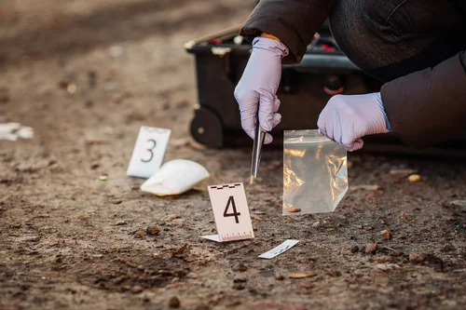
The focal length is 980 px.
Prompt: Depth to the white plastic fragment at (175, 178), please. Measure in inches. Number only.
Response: 66.7

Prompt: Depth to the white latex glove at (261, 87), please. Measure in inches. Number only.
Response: 59.3

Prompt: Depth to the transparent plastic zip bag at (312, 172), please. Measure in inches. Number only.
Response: 60.7

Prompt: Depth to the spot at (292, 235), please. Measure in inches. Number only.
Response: 60.0

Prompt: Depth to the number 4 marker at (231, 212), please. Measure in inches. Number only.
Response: 58.4

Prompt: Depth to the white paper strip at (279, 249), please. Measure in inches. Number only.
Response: 57.6

